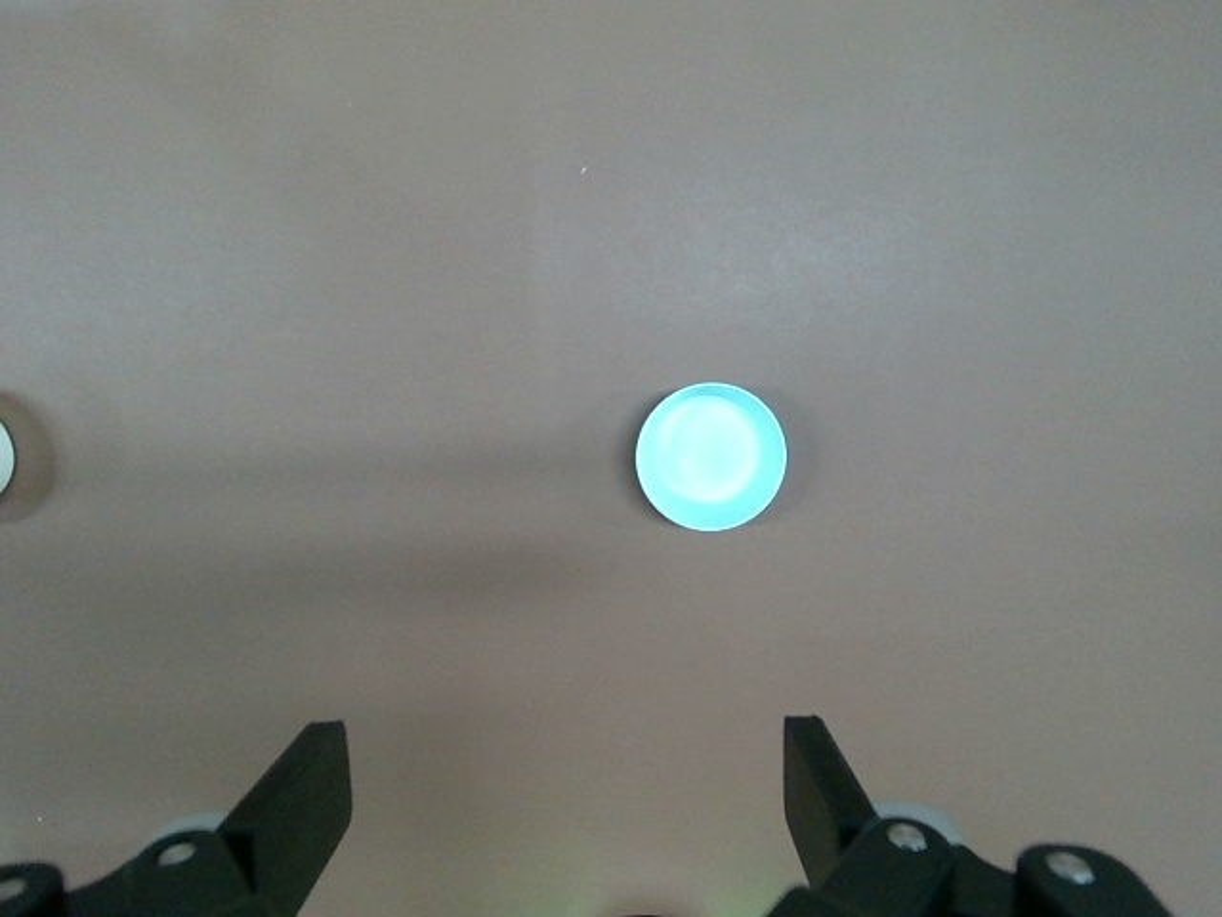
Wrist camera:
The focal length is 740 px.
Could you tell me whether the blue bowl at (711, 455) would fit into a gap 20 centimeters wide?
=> yes
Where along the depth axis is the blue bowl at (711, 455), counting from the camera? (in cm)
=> 62.7 centimeters
